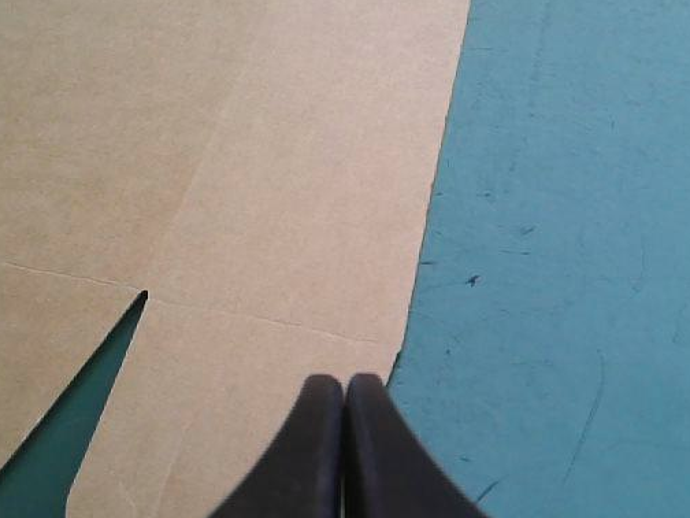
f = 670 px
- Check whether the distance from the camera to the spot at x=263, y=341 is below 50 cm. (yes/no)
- yes
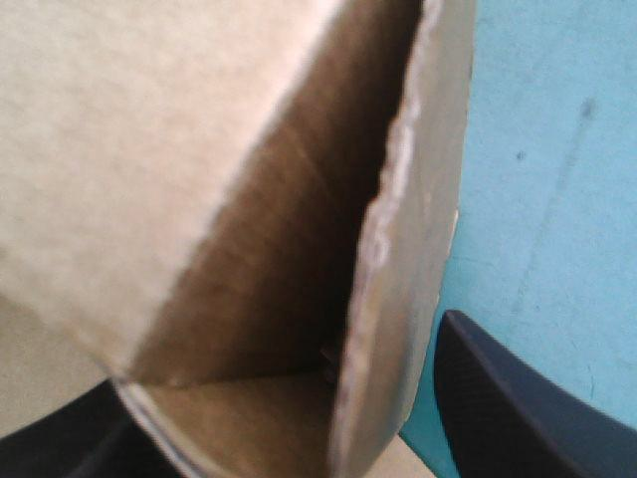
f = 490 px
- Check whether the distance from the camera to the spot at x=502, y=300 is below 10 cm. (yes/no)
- no
